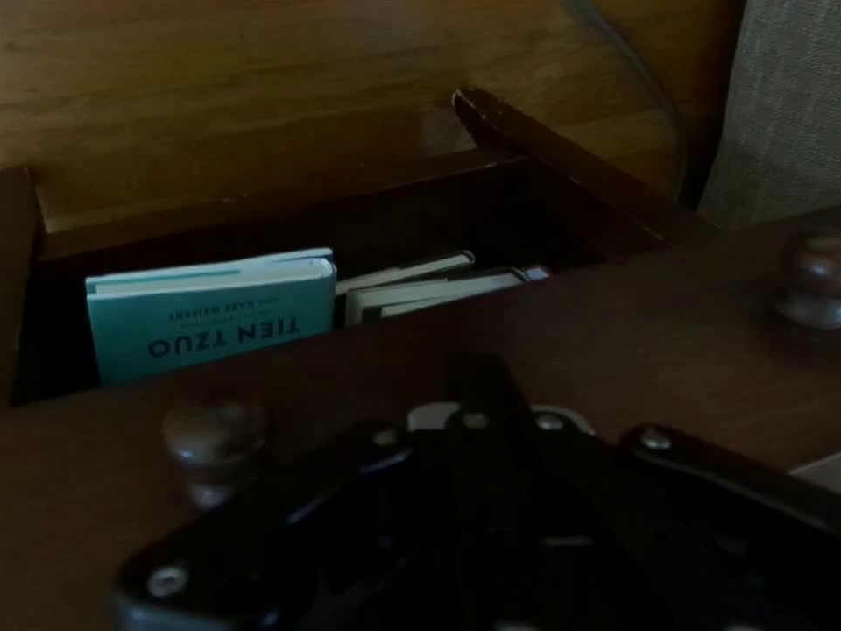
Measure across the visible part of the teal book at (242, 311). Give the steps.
Physical size ≈ 15.6 cm
Edge pixels: (92, 331), (333, 300)
Apparent size = √((333 − 92)² + (331 − 300)²) = 243 px
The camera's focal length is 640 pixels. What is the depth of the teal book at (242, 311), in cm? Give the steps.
Distance = focal length × physical size ÷ apparent size = 640 × 15.6 ÷ 243 = 41.1 cm
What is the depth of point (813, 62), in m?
0.595
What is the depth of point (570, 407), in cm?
19.0
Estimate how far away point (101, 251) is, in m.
0.437
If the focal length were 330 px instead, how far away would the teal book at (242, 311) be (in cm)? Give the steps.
Distance = focal length × physical size ÷ apparent size = 330 × 15.6 ÷ 243 = 21.2 cm
